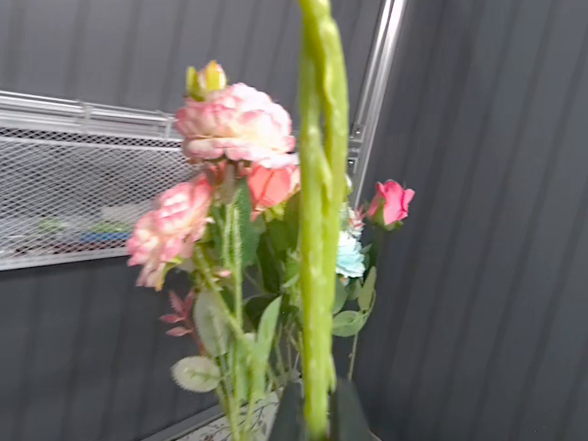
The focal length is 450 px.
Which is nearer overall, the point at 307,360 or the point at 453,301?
the point at 307,360

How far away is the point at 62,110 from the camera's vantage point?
0.466 metres

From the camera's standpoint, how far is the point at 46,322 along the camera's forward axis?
57.9 centimetres

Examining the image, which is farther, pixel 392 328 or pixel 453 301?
pixel 392 328

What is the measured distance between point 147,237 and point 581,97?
2.080ft

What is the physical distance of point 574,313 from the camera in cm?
65.5

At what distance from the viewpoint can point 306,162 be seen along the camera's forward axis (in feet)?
0.231

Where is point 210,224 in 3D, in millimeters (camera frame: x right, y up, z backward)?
(-52, 0, -289)

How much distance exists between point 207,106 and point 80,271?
398 mm

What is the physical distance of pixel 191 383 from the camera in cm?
29.4

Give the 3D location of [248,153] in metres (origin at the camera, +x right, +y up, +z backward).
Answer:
(-0.027, 0.040, -0.272)

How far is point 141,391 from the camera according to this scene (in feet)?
2.391

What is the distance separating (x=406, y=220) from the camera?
833mm

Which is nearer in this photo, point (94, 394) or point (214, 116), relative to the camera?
point (214, 116)

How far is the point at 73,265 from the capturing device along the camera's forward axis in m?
0.575

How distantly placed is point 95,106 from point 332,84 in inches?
19.73

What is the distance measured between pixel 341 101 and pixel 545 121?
2.322ft

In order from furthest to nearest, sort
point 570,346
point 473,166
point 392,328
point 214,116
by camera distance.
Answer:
point 392,328, point 473,166, point 570,346, point 214,116

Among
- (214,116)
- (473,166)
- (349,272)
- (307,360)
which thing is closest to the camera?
(307,360)

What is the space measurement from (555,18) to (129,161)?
63.4 centimetres

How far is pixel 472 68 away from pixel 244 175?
1.916 ft

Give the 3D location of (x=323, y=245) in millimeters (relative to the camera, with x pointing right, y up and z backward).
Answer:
(5, -3, -75)

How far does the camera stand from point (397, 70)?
81.9 cm
